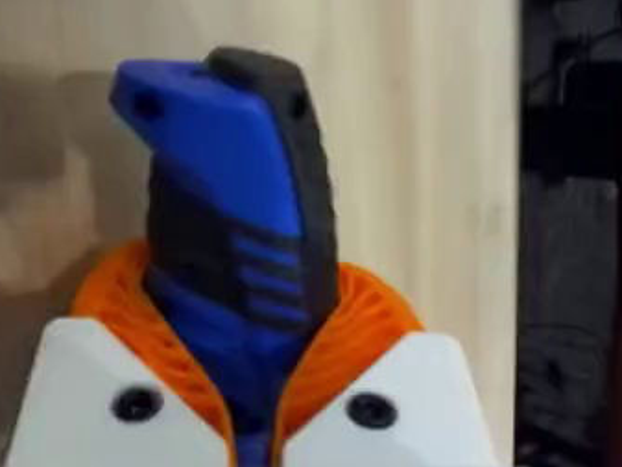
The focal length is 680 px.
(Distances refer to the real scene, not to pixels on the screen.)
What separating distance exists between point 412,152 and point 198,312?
0.543ft

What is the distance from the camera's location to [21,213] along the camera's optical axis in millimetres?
164

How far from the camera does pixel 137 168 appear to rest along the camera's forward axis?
0.189 metres

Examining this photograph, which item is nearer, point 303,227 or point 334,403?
point 334,403

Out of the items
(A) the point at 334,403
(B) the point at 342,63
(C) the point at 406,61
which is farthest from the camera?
(C) the point at 406,61

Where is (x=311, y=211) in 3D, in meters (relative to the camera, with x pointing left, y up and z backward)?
(0.000, 0.005, -0.148)

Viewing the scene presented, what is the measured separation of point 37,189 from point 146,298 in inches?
1.67

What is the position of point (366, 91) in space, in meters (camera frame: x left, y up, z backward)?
(-0.021, 0.054, -0.260)

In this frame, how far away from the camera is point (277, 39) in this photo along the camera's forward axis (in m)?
0.218

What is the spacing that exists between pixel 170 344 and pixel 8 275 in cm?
5.4

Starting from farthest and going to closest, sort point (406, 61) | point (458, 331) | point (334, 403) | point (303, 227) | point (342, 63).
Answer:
point (458, 331), point (406, 61), point (342, 63), point (303, 227), point (334, 403)

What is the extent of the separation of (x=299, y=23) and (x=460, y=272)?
178mm

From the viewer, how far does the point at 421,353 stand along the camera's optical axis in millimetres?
140

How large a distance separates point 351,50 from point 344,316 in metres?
0.128

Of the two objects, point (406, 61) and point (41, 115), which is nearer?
point (41, 115)

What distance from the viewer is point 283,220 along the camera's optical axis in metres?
0.144

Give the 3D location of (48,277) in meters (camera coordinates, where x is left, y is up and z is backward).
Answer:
(0.070, -0.012, -0.175)

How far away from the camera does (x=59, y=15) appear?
0.160 meters

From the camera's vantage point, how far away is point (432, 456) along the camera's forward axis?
117mm

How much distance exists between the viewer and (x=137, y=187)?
190mm

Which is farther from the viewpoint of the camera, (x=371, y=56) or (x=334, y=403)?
(x=371, y=56)

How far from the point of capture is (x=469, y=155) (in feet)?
1.095
